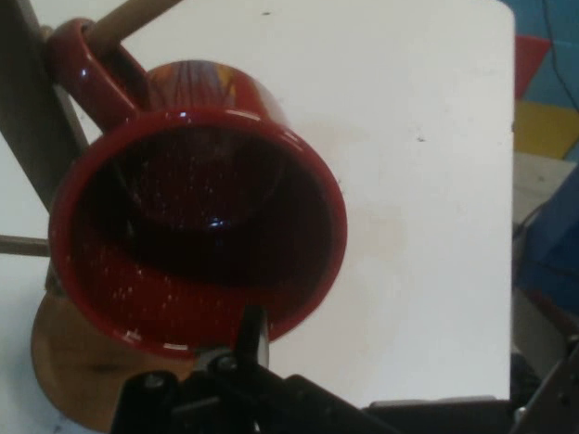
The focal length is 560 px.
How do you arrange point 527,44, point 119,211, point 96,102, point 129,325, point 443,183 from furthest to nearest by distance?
point 527,44 > point 443,183 > point 119,211 > point 129,325 > point 96,102

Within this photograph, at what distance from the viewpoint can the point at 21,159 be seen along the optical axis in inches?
8.43

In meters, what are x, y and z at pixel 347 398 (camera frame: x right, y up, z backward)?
(0.042, -0.131, -0.408)

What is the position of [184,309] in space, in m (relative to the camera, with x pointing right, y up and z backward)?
(-0.045, -0.039, -0.238)

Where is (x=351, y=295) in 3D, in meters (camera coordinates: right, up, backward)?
(0.049, -0.063, -0.447)

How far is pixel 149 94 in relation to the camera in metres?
0.20

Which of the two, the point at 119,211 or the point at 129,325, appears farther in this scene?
the point at 119,211

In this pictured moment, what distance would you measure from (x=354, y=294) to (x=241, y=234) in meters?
0.19

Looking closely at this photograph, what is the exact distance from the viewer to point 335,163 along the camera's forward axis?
510mm

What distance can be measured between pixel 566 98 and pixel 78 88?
1.12 meters

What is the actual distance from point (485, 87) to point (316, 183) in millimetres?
437

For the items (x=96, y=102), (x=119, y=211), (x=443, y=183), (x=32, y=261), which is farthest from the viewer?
(x=443, y=183)

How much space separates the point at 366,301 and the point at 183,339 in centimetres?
24.6

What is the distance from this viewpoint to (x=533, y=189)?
1.21m

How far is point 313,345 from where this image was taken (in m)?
0.42

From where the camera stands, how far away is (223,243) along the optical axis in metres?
0.28

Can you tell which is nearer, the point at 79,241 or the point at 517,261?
the point at 79,241

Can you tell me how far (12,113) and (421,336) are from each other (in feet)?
1.10

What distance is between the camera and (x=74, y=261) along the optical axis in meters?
0.19

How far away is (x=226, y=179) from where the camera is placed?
0.28 meters

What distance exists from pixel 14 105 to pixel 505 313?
0.39m

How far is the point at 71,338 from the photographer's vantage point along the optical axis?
1.309 feet

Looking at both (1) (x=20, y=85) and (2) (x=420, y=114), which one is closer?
(1) (x=20, y=85)
